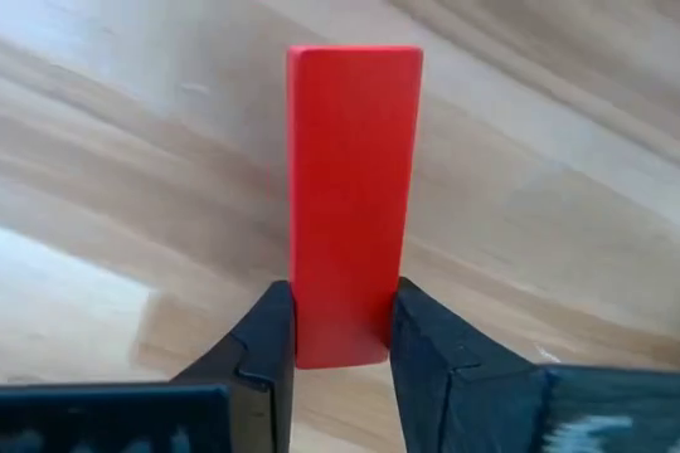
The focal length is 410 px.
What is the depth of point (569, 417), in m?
0.038
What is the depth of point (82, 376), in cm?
14.9
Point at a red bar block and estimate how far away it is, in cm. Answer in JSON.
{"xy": [353, 83], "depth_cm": 7.6}
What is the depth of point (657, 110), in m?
0.107
